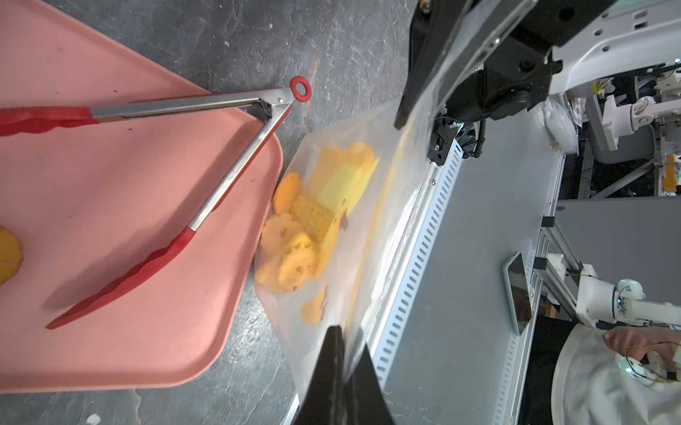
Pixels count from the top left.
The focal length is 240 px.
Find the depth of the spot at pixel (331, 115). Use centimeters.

28.7 cm

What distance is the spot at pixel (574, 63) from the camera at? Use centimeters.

27.5 cm

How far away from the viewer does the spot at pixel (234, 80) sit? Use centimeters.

22.8 cm

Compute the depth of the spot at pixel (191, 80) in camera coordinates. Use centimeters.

20.8 cm

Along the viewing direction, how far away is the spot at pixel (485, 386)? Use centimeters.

46.0 cm

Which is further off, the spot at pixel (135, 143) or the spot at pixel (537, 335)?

the spot at pixel (537, 335)

